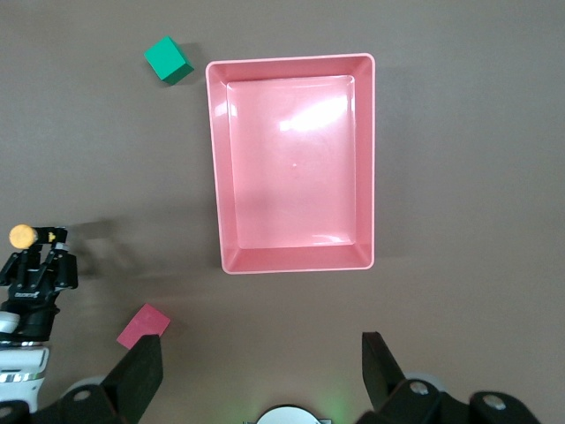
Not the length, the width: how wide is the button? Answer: 3.7 cm.
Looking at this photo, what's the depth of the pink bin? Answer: 49.3 cm.
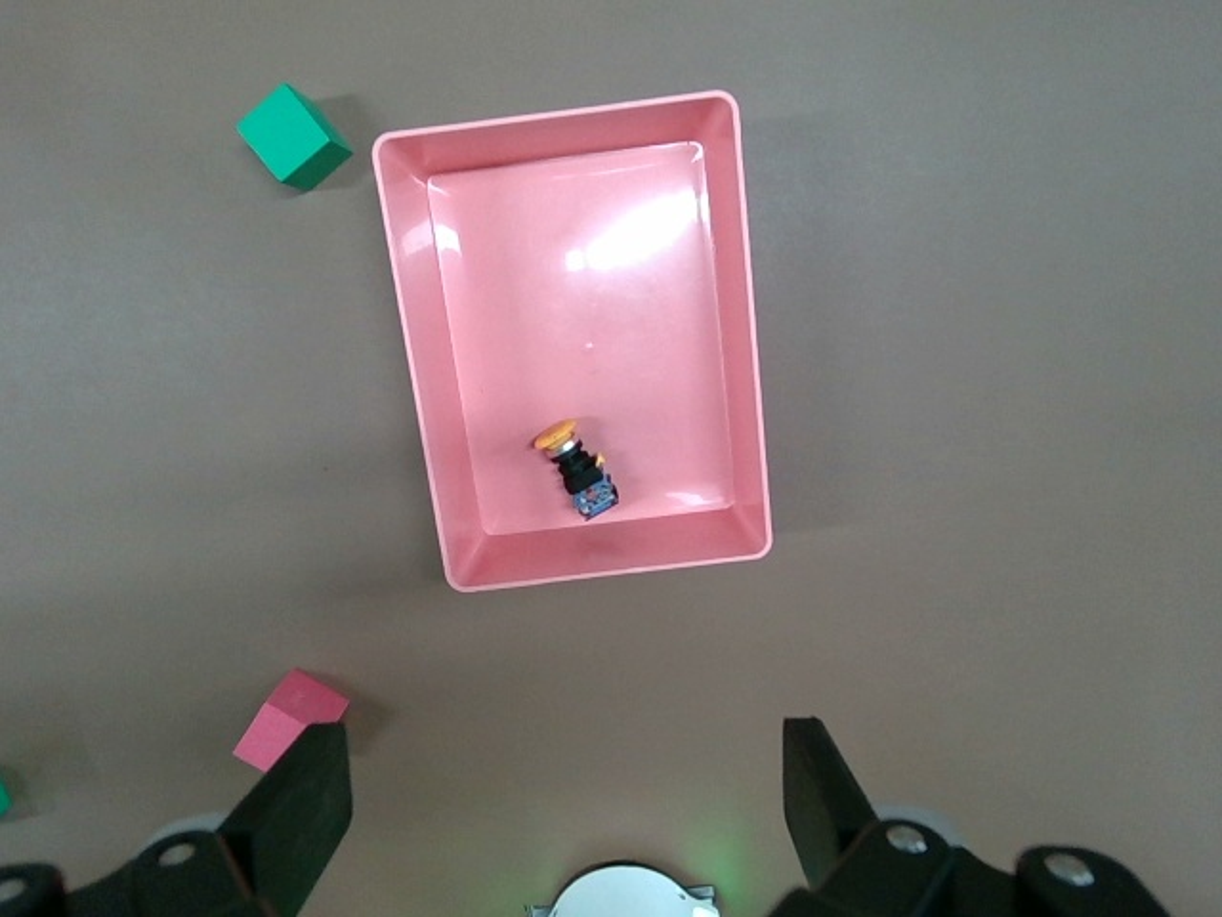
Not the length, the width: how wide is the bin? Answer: 24.7 cm.
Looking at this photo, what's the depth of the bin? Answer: 49.0 cm.
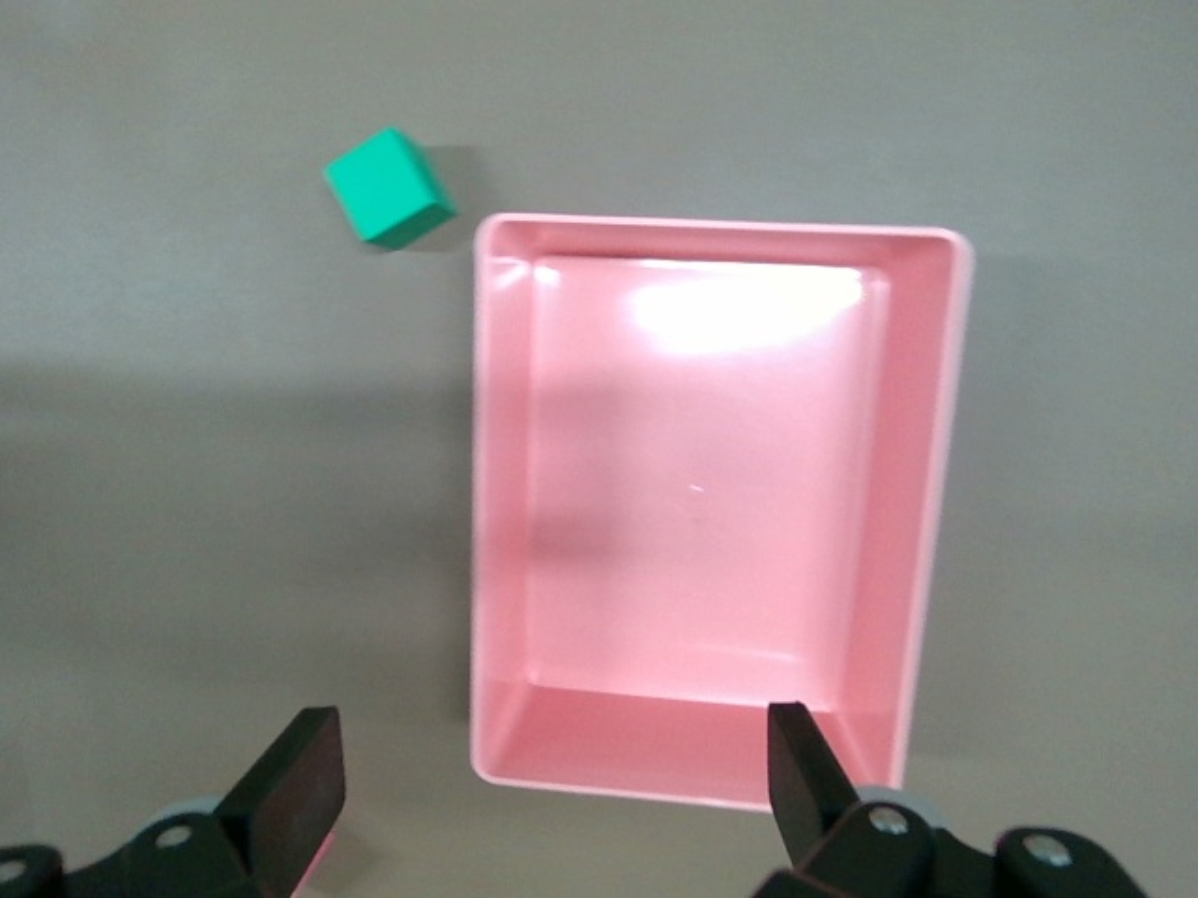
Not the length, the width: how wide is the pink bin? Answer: 24.8 cm.
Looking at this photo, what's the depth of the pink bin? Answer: 37.0 cm.
